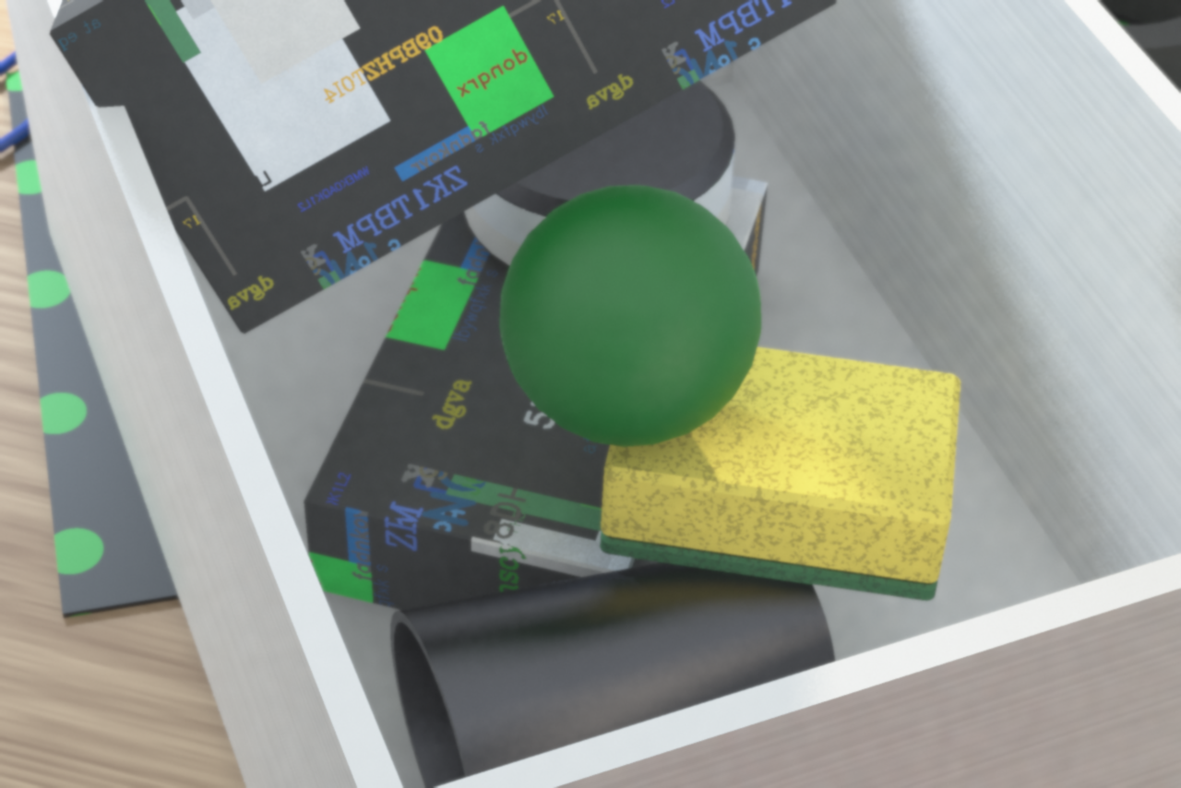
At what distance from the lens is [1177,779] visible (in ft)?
1.777

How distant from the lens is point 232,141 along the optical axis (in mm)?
586

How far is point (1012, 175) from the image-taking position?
2.208 feet

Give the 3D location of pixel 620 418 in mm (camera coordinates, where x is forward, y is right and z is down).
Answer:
(575, 7, 6)

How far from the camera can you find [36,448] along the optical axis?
73.2cm

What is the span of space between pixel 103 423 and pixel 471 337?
0.407ft

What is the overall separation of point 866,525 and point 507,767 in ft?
0.591

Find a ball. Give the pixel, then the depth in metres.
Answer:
[630, 316], 0.562 metres

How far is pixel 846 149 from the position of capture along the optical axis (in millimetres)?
778

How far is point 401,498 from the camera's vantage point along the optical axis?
660 mm

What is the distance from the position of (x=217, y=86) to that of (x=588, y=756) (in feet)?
0.716

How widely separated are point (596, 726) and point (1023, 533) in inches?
7.16

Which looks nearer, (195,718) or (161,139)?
(161,139)

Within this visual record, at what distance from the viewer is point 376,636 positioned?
2.221 feet

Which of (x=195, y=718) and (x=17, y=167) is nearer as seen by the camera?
(x=195, y=718)

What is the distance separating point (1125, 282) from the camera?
0.628 metres

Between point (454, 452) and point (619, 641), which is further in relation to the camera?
point (454, 452)

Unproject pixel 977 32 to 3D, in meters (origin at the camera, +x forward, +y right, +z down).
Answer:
(0.671, 0.111, -0.104)
